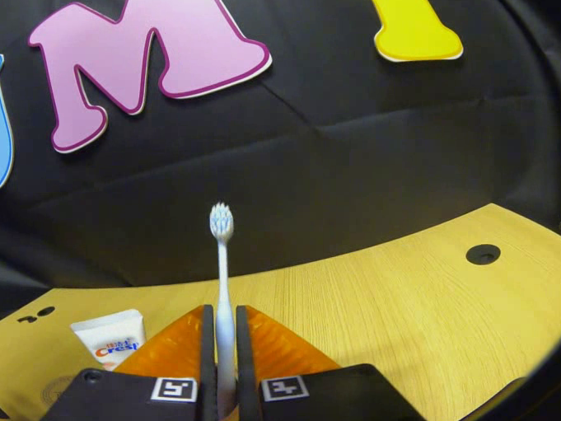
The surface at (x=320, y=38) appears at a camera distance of 26.7 cm.
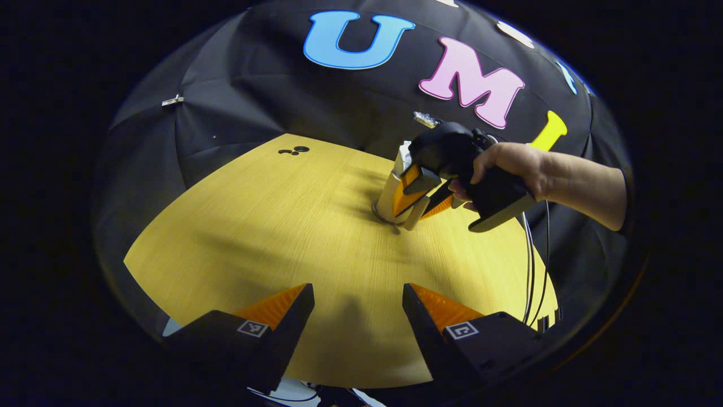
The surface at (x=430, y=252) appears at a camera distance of 34.1 cm.
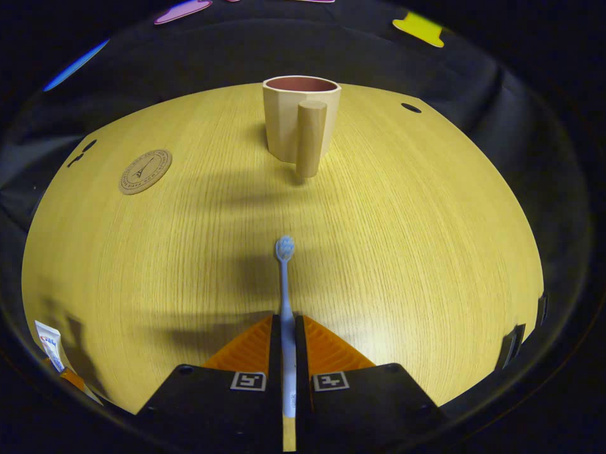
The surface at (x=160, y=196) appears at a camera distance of 19.2 cm.
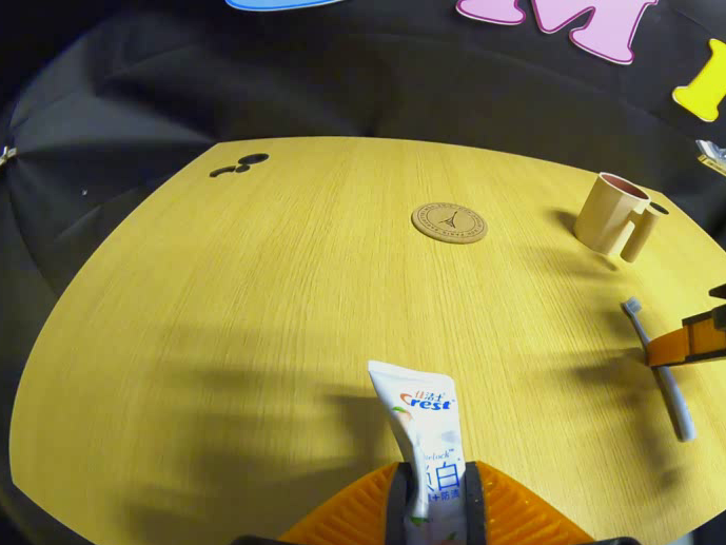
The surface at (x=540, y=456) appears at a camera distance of 17.5 cm.
